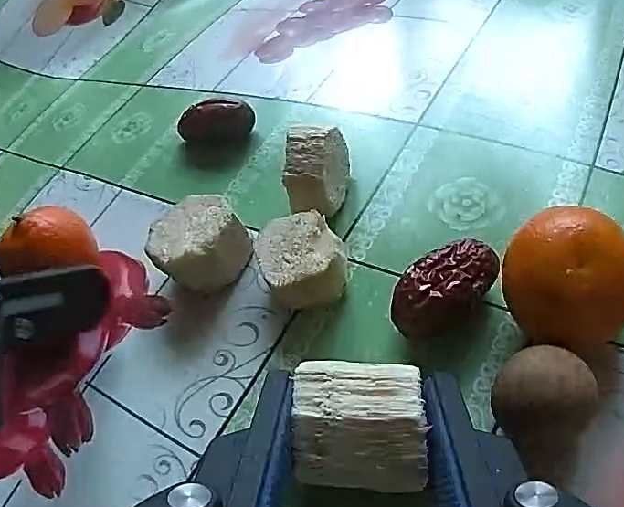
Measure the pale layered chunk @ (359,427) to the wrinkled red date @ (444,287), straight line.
4.2 centimeters
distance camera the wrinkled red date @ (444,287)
13.0 centimeters
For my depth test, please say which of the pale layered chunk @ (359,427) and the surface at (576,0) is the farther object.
the surface at (576,0)
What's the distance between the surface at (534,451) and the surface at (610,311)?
3.6 centimeters
